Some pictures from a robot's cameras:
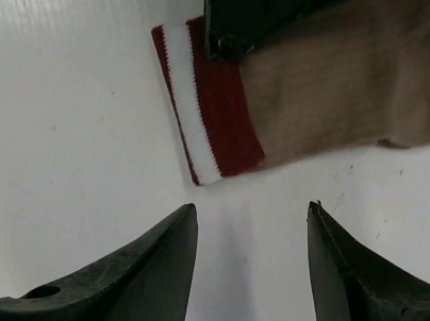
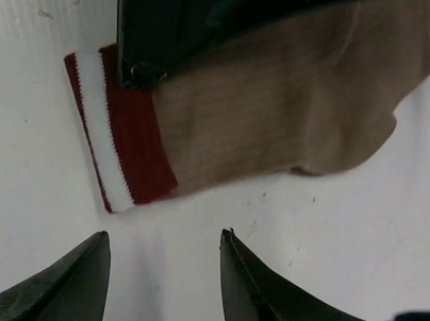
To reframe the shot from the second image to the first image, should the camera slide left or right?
left

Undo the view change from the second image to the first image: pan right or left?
right

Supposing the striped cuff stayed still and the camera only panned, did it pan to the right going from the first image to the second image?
yes

